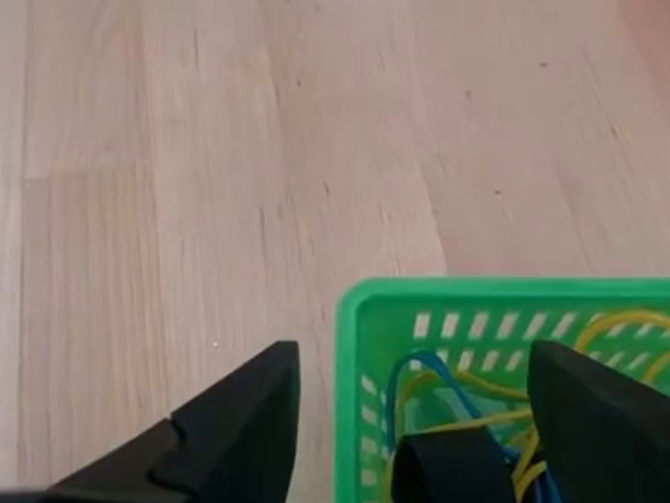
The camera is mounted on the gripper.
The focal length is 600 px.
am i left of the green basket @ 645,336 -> yes
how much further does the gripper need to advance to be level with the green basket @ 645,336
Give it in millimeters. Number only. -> 40
